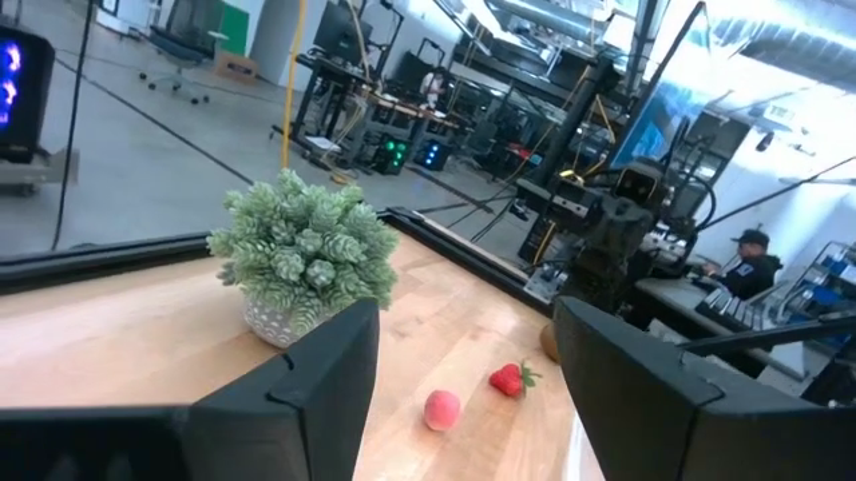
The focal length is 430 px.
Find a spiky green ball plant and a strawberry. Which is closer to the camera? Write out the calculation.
Spiky green ball plant: at (308, 245), depth ≈ 31.5 cm
Strawberry: at (515, 376), depth ≈ 46.1 cm
Comparison: 31.5 < 46.1
Closer: spiky green ball plant
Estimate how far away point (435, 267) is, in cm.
70.8
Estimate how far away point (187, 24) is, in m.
3.805
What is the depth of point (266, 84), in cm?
517.1
